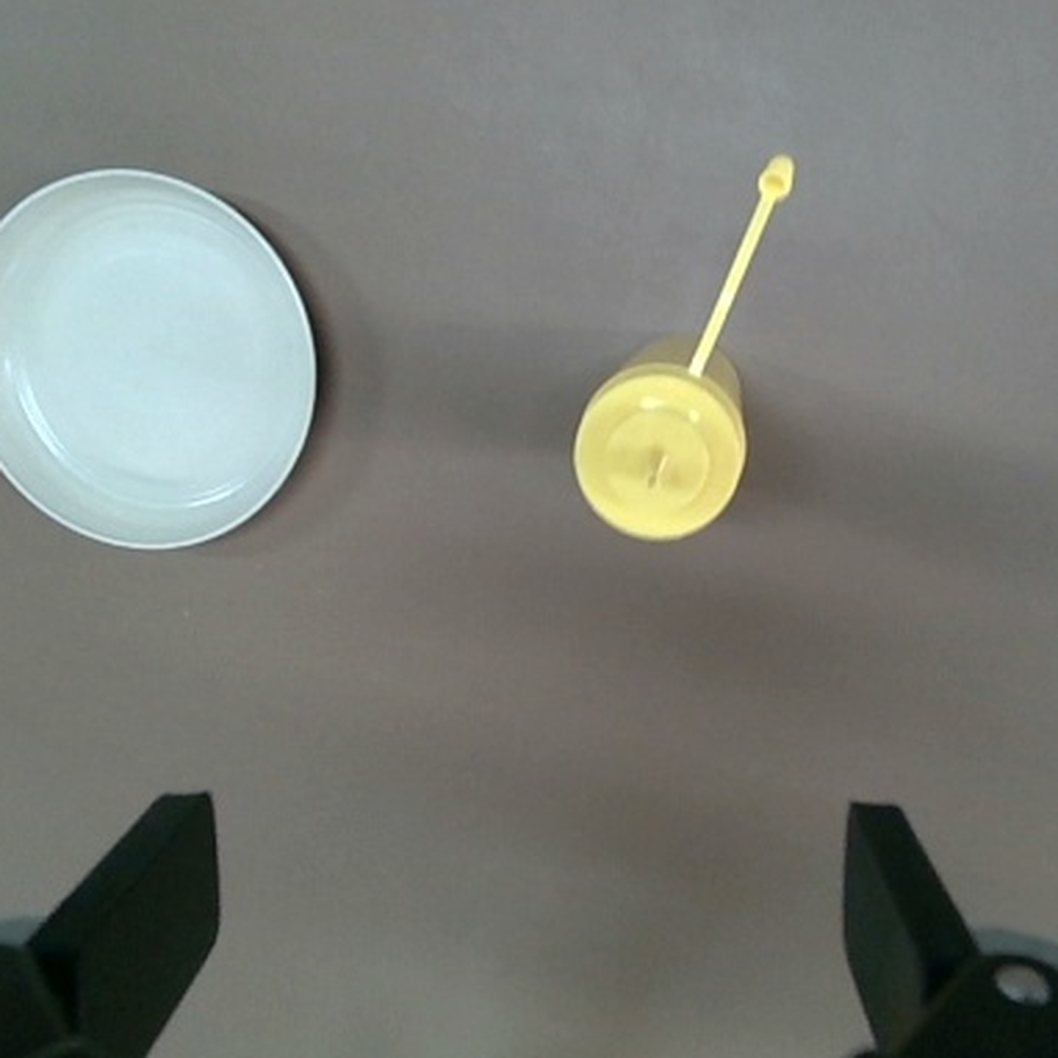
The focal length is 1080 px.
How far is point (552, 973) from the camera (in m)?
0.617
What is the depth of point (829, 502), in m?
0.551
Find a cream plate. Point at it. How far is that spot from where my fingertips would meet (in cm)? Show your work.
Where the fingertips would meet: pixel (540, 829), depth ≈ 16.4 cm
Cream plate: pixel (134, 325), depth ≈ 57.1 cm
Ahead = object depth - fingertip depth = 57.1 - 16.4 = 40.7 cm
Right of the fingertips ≈ -24.4 cm
Down from the fingertips ≈ -12.1 cm
Distance = √(ahead² + right² + down²) = √(40.7² + (-24.4)² + (-12.1)²) = 49.0 cm
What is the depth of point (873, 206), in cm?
52.3
